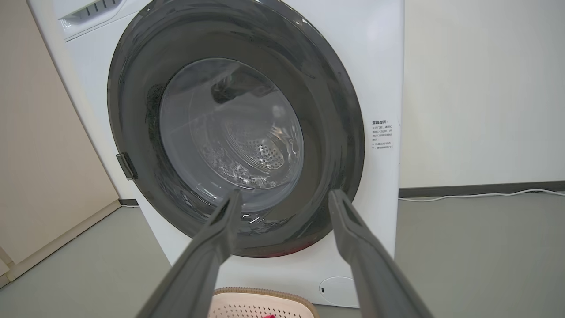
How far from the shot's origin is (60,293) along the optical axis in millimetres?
662

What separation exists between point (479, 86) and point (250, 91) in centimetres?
64.1

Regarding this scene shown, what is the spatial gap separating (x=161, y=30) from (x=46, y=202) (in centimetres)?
99.3

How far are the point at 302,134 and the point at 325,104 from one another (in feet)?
0.186

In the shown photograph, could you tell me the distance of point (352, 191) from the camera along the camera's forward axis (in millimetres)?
335

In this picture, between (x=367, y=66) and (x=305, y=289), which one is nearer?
(x=367, y=66)

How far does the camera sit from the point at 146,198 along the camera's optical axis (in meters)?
0.463

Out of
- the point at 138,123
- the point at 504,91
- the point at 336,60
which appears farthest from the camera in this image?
the point at 504,91

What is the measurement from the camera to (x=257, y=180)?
0.421 m

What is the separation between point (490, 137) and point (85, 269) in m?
1.415

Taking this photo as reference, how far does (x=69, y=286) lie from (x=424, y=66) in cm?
130.9

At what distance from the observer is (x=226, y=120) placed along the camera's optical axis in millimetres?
392

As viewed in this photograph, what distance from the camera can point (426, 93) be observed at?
2.003 ft

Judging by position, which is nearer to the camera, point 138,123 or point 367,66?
point 367,66

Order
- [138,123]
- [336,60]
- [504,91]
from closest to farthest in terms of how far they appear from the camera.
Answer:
[336,60] < [138,123] < [504,91]

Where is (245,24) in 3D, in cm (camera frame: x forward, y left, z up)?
(27.1, 4.9, 17.5)

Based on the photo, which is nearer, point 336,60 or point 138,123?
point 336,60

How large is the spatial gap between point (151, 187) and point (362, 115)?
1.440ft

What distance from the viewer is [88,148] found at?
3.038ft

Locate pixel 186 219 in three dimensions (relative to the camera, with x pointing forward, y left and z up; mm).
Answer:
(456, 208, -127)

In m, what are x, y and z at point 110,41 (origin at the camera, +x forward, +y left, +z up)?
(0.342, 0.289, 0.199)

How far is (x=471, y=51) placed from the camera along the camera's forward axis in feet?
1.786

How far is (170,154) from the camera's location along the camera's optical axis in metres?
0.439
